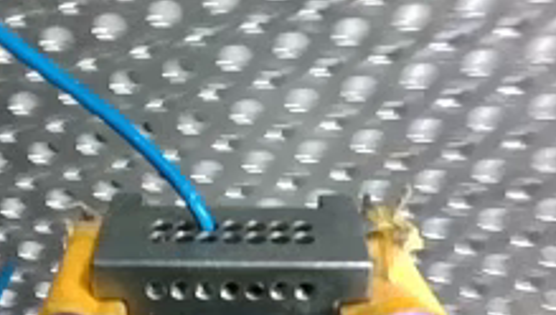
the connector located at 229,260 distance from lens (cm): 11.6
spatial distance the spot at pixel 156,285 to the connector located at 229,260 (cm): 1.3
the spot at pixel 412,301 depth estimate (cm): 11.7
